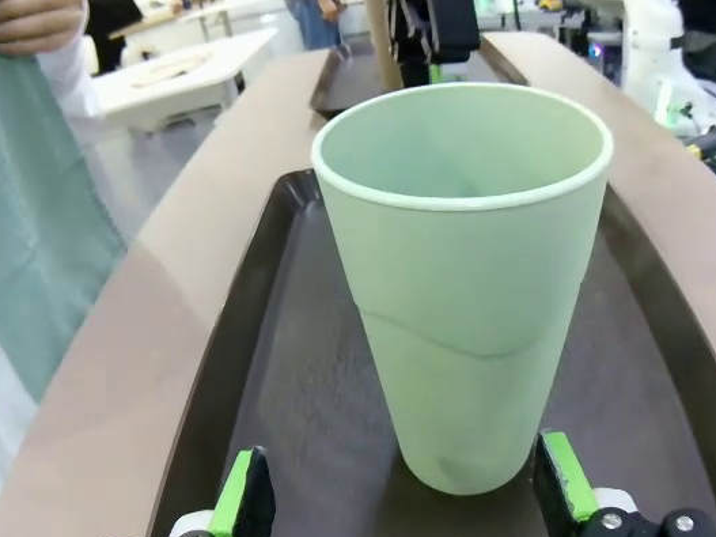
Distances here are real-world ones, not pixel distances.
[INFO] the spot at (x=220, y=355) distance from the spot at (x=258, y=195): 247 mm
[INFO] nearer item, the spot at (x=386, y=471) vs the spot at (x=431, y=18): the spot at (x=386, y=471)
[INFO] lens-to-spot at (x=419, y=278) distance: 121 mm
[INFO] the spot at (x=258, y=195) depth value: 493 mm
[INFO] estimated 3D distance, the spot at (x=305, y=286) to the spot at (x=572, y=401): 200 mm
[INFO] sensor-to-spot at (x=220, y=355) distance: 282 mm
